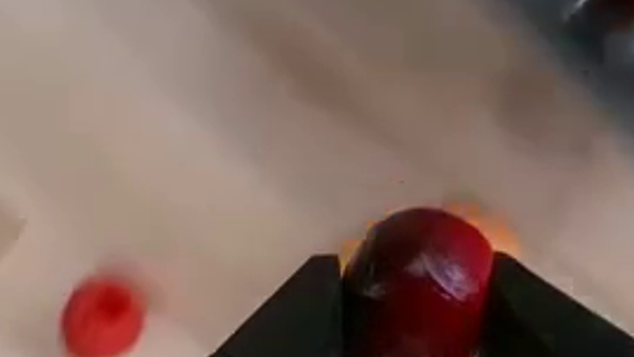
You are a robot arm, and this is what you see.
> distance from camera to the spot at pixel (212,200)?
Approx. 8.5 inches.
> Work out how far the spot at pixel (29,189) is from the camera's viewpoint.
Approx. 8.7 inches.
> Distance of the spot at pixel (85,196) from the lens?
Approx. 8.6 inches.
